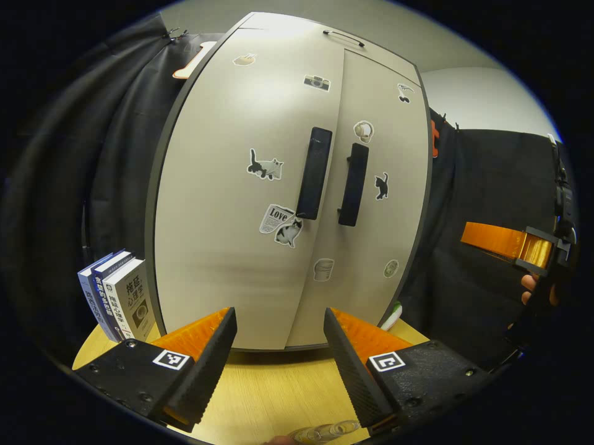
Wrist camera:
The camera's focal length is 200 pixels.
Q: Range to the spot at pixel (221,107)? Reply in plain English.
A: Looks like 22.7 cm.
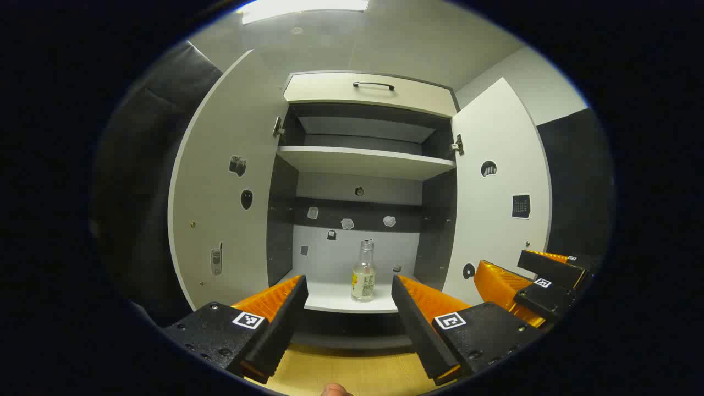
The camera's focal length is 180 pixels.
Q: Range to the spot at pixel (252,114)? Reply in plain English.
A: Looks like 24.6 cm.
